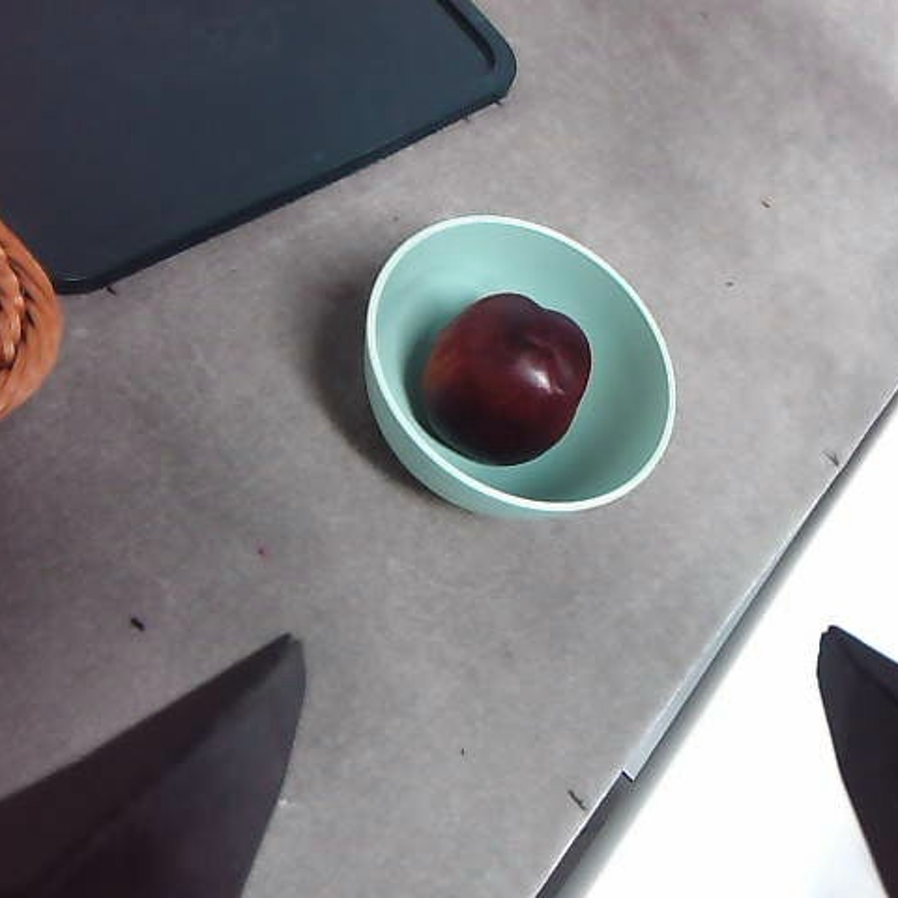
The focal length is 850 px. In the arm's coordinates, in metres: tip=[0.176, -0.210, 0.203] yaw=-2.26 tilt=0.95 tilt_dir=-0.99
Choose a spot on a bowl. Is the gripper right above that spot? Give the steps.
Bowl: pixel (410, 318)
Where the gripper would land: (347, 819)
Offset right in the picture ≈ -0.003 m
Offset up in the picture ≈ 0.178 m
Picture right, in the arm's axes = (cos(yaw), sin(yaw)) = (cos(-2.26), sin(-2.26)) = (-0.636, -0.772)
Picture up, in the arm's axes = (-sin(yaw), cos(yaw)) = (0.772, -0.636)
Move = offset right × picture right + offset up × picture up = -0.003 × (-0.636, -0.772) + 0.178 × (0.772, -0.636) = (0.139, -0.111) m
New position = tip + move = (0.176, -0.210) + (0.139, -0.111) = (0.315, -0.321) m
Distance to move = √(0.139² + (-0.111)²) = 0.178 m
Lined up (within 0.02 m)? 0.178 ≥ 0.02, so no
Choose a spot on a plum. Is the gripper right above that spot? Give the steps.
Plum: pixel (506, 375)
Where the gripper would land: (347, 819)
Offset right in the picture ≈ 0.028 m
Offset up in the picture ≈ 0.139 m
Picture right, in the arm's axes = (cos(yaw), sin(yaw)) = (cos(-2.26), sin(-2.26)) = (-0.636, -0.772)
Picture up, in the arm's axes = (-sin(yaw), cos(yaw)) = (0.772, -0.636)
Move = offset right × picture right + offset up × picture up = 0.028 × (-0.636, -0.772) + 0.139 × (0.772, -0.636) = (0.090, -0.110) m
New position = tip + move = (0.176, -0.210) + (0.090, -0.110) = (0.266, -0.320) m
Distance to move = √(0.090² + (-0.110)²) = 0.142 m
Lined up (within 0.02 m)? 0.142 ≥ 0.02, so no
